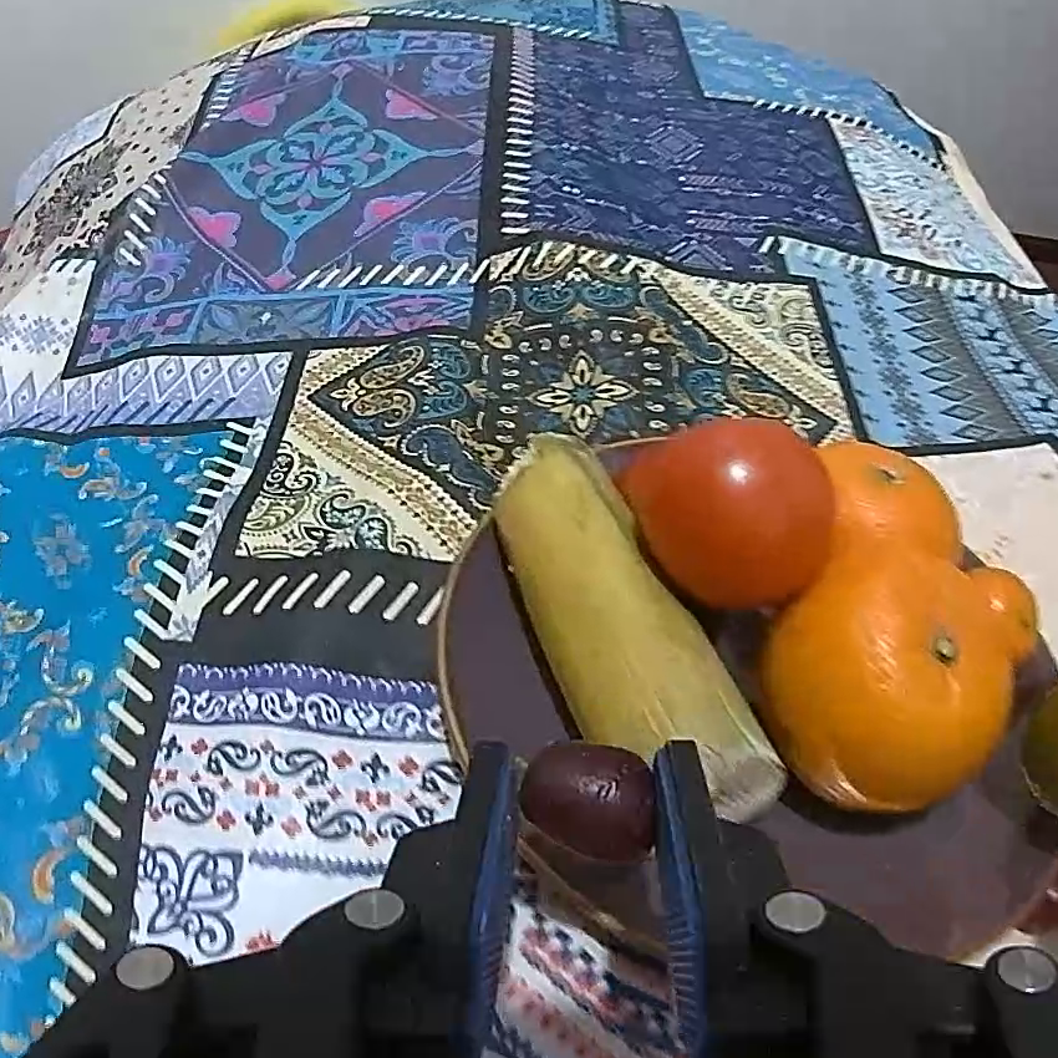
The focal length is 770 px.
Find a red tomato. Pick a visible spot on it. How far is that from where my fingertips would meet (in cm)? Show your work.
Where the fingertips would meet: at (589, 770), depth ≈ 13.1 cm
Red tomato: at (730, 509), depth ≈ 16.6 cm
Ahead = object depth − fingertip depth = 16.6 − 13.1 = 3.5 cm
Right of the fingertips ≈ 3.1 cm
Down from the fingertips ≈ -4.8 cm
Total distance = √(ahead² + right² + down²) = √(3.5² + 3.1² + (-4.8)²) = 6.7 cm
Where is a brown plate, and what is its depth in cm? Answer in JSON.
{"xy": [888, 891], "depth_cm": 17.0}
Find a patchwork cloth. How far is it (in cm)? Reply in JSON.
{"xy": [1, 617], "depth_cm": 19.7}
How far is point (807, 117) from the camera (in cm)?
42.6
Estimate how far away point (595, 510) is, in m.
0.194
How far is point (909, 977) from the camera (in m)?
0.063
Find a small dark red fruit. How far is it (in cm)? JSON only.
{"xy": [590, 800], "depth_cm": 11.4}
